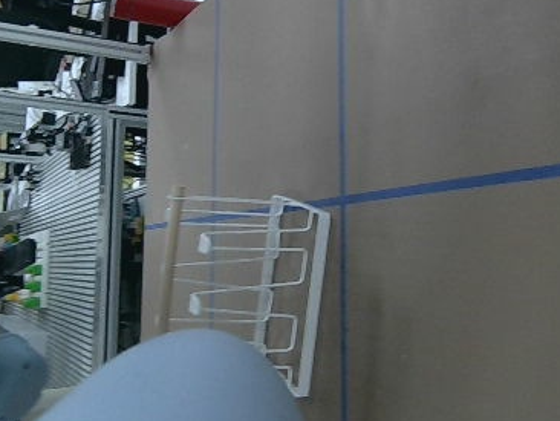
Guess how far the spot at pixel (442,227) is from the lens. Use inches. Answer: approximately 25.8 inches
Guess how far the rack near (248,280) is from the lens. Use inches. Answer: approximately 41.0 inches
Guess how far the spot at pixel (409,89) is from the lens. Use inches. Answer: approximately 27.9 inches
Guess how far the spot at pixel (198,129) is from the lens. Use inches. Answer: approximately 49.8 inches
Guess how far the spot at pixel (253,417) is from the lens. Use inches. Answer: approximately 5.8 inches
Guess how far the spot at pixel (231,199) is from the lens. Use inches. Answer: approximately 42.8 inches
